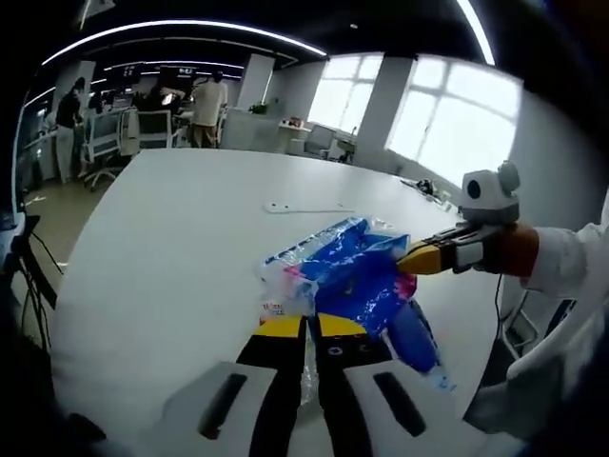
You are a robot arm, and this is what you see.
How far off is the white power strip at (304, 207) from whoever took this picture, in meters? Roughly is fine. Return JSON.
Answer:
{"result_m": 0.5}
Which is closest to the camera between the point at (339, 126) and the white table at (161, 257)? Return JSON.
Answer:
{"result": "white table at (161, 257)"}
Guess how far the point at (381, 168) is from the lens. Measure in meters. Roughly is fine. Return JSON.
Answer:
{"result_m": 2.8}
What's farther from the viewpoint: the point at (388, 158) or the point at (195, 169)? Return JSON.
Answer:
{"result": "point at (388, 158)"}
distance camera the point at (290, 56)
Measure in meters. Roughly is fine. Return JSON.
Answer:
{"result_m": 4.0}
Measure how far the white table at (161, 257) and the point at (195, 169) are from each other. Measure in meters. Roughly is fine. Return JSON.
Answer:
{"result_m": 0.4}
Camera distance of the point at (259, 143), in meters? Roughly is fine. Return JSON.
Answer:
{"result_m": 1.5}
Please give distance of the point at (388, 158) from the white power strip at (304, 207). Measure in meters. Roughly is fine. Return JSON.
Answer:
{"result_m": 2.6}
